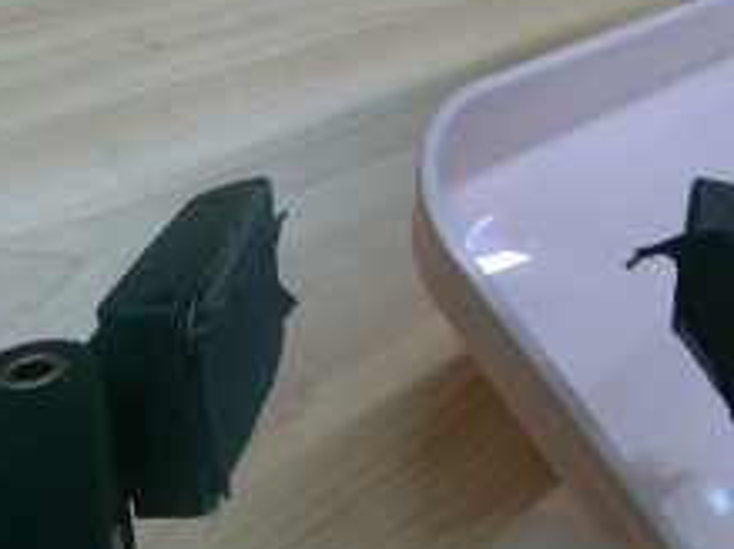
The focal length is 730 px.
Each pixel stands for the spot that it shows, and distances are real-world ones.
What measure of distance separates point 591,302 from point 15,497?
0.440 ft

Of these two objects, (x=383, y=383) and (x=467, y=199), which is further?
(x=383, y=383)

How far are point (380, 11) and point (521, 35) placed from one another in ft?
0.189

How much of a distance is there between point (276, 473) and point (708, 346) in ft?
0.413

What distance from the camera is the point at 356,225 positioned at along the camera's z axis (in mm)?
224

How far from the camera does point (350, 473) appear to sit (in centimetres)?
19.8

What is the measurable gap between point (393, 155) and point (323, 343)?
0.225 feet

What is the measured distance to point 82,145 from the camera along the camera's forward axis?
208 millimetres

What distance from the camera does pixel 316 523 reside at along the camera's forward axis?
192mm

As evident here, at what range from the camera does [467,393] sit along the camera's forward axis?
0.711ft

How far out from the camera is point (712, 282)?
0.095 metres

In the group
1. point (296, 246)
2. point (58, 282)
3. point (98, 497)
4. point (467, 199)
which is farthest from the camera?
point (296, 246)

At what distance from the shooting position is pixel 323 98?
0.777 feet

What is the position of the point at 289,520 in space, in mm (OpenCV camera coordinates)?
(-19, 63, 190)

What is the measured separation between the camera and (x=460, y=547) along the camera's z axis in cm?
20.0

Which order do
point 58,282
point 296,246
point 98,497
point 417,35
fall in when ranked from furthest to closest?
point 417,35, point 296,246, point 58,282, point 98,497

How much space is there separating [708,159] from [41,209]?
7.03 inches

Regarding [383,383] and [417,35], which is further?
[417,35]

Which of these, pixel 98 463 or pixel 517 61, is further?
pixel 517 61

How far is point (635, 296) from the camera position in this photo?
17.0cm

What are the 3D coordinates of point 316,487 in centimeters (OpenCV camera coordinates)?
(-1.3, 5.6, 19.5)

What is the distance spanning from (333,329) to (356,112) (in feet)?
0.246

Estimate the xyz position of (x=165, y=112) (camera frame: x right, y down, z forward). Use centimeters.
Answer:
(-5.9, -4.8, 21.9)
